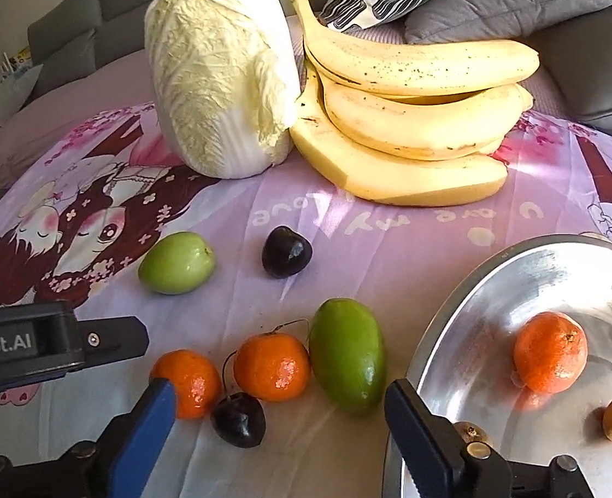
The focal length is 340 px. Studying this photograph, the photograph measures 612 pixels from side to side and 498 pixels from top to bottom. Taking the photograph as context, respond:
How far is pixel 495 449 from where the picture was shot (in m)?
0.121

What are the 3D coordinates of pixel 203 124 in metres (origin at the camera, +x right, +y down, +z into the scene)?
(-0.069, -0.089, 0.216)

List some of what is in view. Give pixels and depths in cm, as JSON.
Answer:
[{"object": "long green fruit", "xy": [348, 355], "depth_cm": 13.9}, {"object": "dark plum", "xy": [285, 252], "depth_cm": 19.6}, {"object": "rounder green fruit", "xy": [175, 262], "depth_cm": 19.5}, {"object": "napa cabbage", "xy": [222, 75], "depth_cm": 18.4}, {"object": "steel bowl", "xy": [489, 324], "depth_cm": 15.7}]

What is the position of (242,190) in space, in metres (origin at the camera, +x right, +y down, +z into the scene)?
(-0.051, -0.048, 0.267)

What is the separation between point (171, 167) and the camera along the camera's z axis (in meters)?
0.317

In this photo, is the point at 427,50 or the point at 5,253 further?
the point at 5,253

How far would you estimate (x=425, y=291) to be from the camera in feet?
0.598

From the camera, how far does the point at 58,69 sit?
3.778ft

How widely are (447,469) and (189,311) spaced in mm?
176

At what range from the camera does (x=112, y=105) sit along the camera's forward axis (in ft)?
2.009

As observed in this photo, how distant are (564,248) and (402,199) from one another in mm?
115

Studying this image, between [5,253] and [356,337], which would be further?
[5,253]

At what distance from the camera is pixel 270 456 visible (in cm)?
13.7

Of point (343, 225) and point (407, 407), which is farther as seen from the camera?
point (343, 225)

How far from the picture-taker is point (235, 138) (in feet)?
0.740

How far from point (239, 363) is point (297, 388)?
0.030 m

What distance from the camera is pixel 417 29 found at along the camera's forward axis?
0.420m

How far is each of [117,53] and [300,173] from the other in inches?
53.94
